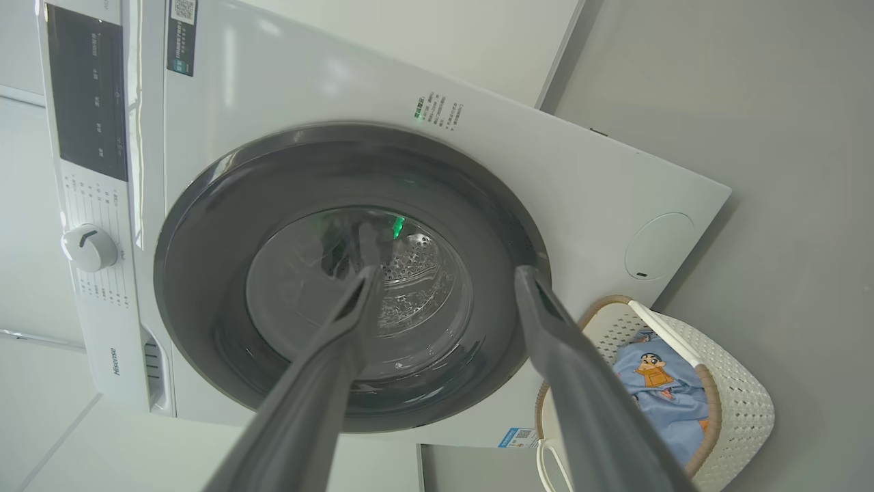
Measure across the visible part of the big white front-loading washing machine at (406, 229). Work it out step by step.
Physical size ≈ 76.9 cm
Edges: (60, 195), (685, 257)
Size in the image = √((685 - 60)² + (257 - 195)²) = 628 px
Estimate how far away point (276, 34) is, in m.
0.29
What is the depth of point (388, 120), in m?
0.34
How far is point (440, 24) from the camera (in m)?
0.85
